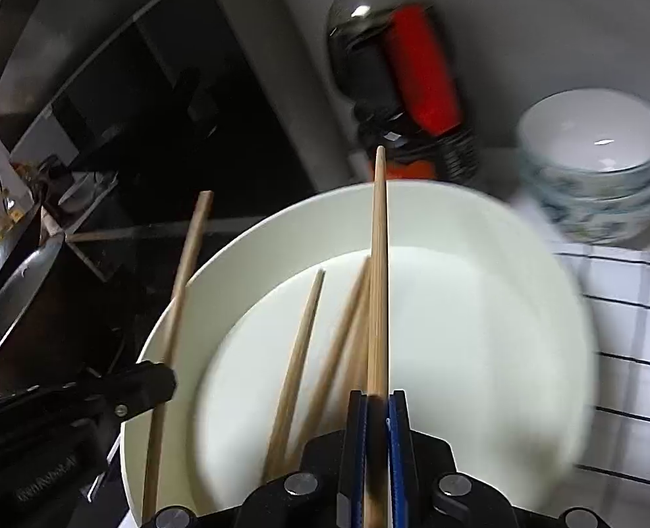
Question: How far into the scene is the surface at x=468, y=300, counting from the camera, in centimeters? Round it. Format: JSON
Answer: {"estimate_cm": 26}

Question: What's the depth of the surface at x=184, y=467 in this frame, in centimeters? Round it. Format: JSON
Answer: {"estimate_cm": 26}

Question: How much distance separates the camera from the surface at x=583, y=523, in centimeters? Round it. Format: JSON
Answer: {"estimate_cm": 5}

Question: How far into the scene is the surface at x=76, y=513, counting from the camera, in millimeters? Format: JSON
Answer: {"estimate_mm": 299}

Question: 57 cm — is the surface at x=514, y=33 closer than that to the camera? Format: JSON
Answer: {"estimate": true}

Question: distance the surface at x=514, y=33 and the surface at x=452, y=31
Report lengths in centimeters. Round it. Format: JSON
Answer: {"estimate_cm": 5}

